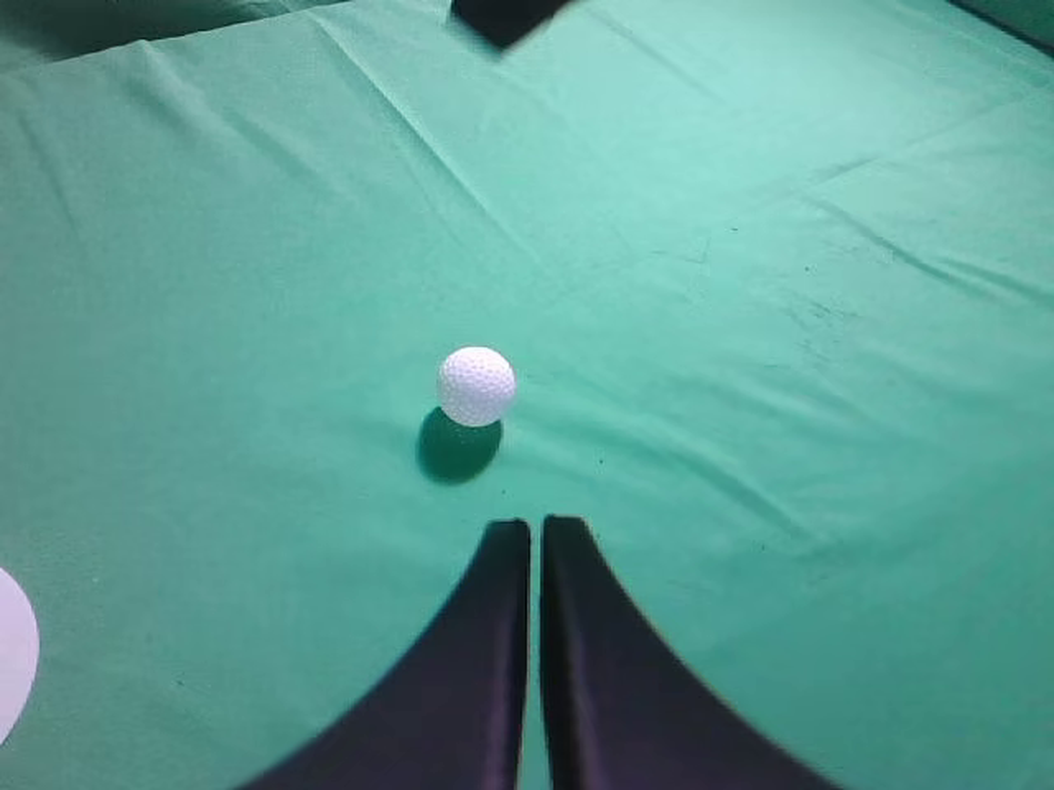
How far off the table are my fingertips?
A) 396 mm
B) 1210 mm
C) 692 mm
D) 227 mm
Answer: D
